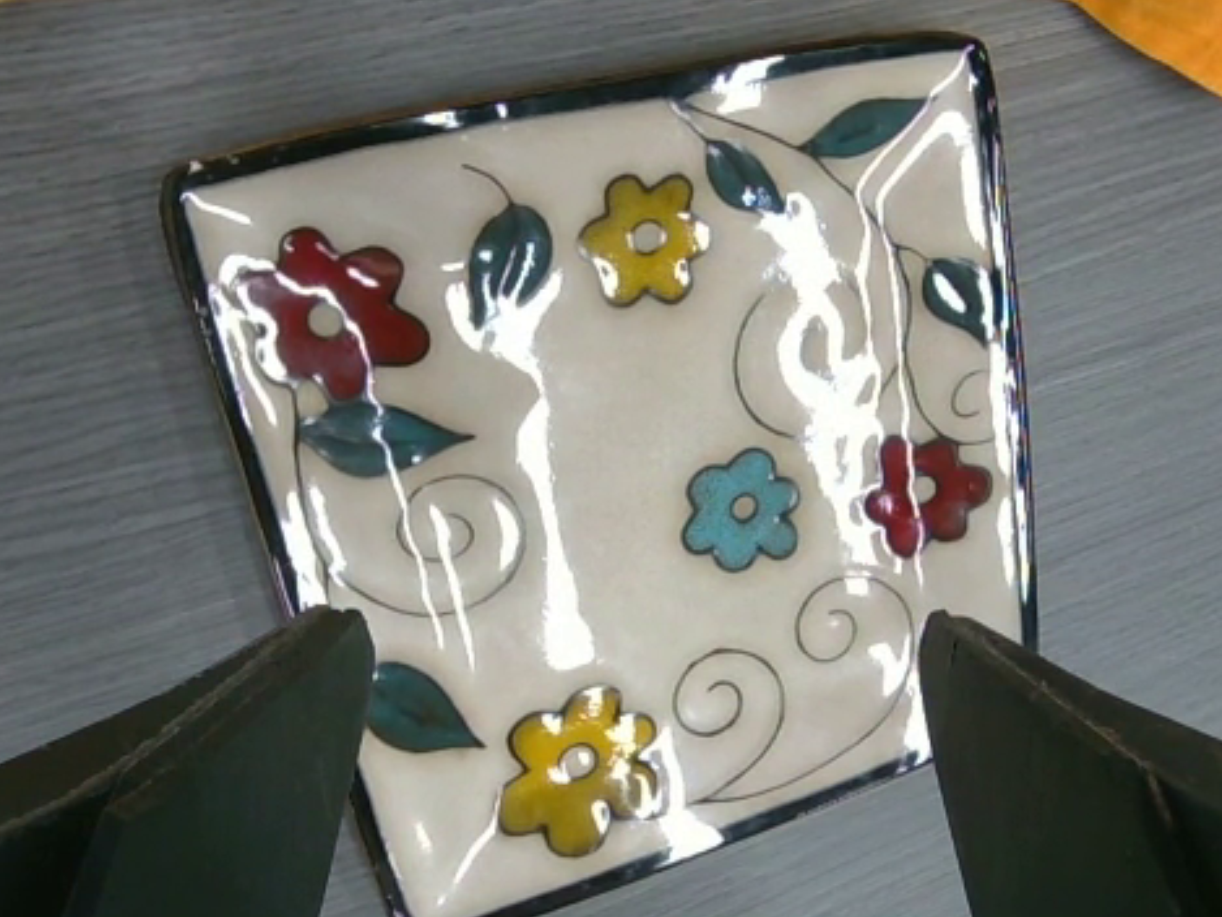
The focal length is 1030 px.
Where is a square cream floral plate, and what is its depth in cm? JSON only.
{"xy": [618, 381], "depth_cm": 26.6}
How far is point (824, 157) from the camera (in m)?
0.266
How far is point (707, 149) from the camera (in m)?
0.254
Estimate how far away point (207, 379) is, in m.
0.242
